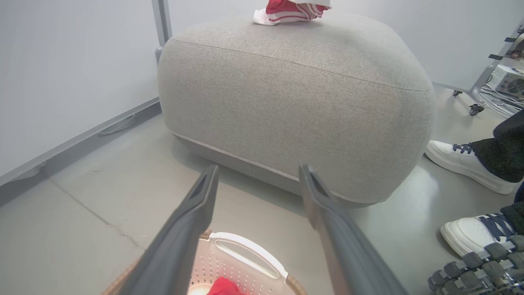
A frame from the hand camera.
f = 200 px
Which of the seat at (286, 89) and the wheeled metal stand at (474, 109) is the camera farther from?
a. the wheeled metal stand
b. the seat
a.
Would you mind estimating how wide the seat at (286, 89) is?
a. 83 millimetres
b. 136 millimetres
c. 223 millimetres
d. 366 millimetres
d.
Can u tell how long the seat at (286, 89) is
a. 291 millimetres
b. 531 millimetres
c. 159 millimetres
b.
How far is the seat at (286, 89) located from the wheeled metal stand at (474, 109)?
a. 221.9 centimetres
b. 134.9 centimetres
b.
